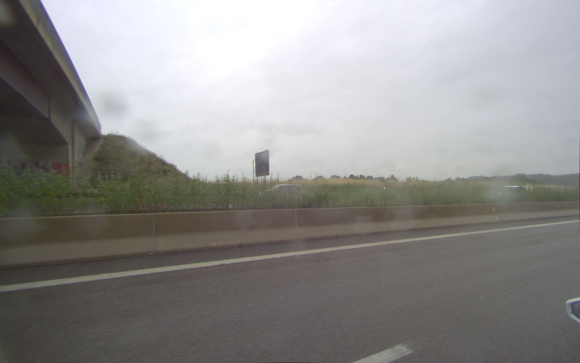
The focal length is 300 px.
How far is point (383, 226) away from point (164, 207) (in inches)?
257

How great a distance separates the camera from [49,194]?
19.8ft

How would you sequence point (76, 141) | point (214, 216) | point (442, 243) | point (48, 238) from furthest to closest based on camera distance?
1. point (76, 141)
2. point (442, 243)
3. point (214, 216)
4. point (48, 238)

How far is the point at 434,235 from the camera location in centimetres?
879

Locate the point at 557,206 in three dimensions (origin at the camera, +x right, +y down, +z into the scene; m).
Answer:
(15.21, 1.24, 17.04)

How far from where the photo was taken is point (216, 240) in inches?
267

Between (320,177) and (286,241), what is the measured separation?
2985 centimetres

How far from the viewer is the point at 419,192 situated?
1215 cm

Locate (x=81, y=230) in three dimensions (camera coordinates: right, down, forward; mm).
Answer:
(-3975, 844, 5602)

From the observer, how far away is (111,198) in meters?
6.84

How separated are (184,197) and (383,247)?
5050mm

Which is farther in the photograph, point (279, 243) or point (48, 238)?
point (279, 243)

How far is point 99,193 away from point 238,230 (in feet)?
10.8

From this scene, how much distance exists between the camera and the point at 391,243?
767cm

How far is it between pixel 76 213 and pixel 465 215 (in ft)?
43.2

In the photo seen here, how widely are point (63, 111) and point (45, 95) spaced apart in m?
4.83

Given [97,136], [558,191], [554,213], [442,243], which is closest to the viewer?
[442,243]

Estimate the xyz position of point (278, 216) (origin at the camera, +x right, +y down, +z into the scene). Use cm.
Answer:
(-36, 82, 780)

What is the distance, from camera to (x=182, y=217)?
6.62 meters

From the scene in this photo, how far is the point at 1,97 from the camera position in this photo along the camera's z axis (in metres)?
17.7

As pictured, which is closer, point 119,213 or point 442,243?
point 119,213

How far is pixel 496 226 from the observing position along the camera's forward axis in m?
11.1

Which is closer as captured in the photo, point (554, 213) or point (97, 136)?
point (554, 213)
